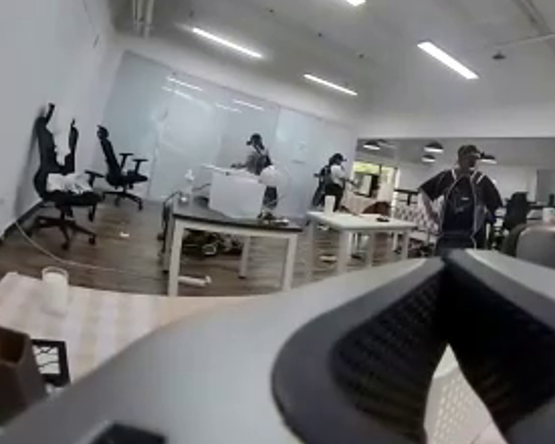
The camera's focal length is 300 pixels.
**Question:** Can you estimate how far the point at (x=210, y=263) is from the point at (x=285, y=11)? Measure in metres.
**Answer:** They're about 4.06 m apart.

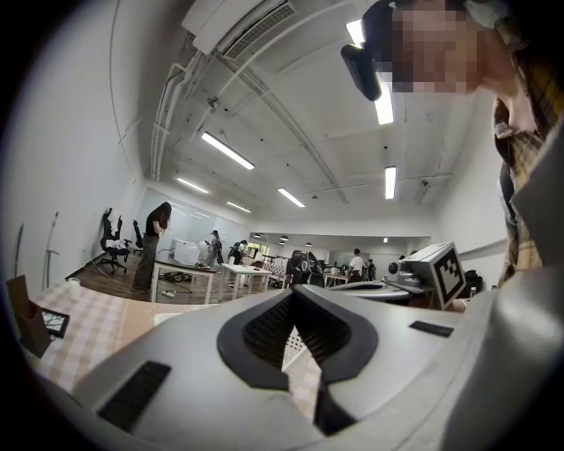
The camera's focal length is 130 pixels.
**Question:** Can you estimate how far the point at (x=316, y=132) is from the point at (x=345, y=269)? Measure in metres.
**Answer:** They're about 4.64 m apart.

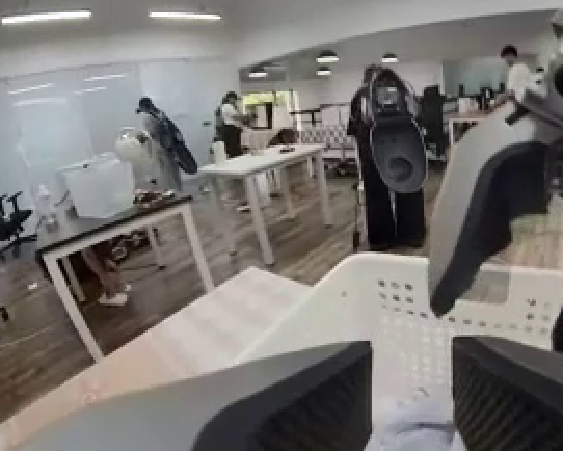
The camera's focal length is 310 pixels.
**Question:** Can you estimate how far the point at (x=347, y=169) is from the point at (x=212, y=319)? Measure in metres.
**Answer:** They're about 4.20 m apart.

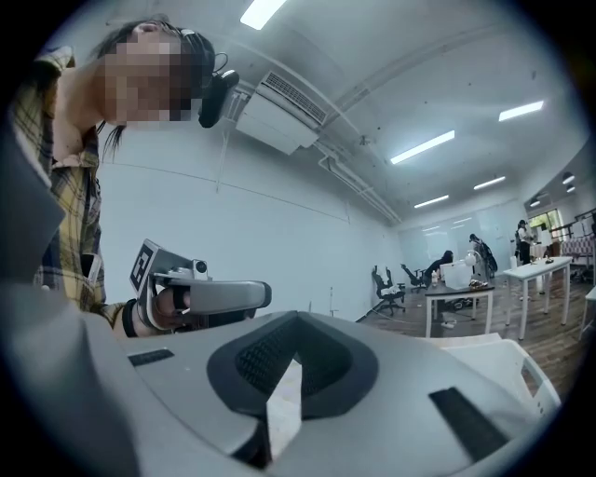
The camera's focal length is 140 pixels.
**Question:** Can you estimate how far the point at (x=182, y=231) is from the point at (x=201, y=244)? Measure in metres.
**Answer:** They're about 0.21 m apart.

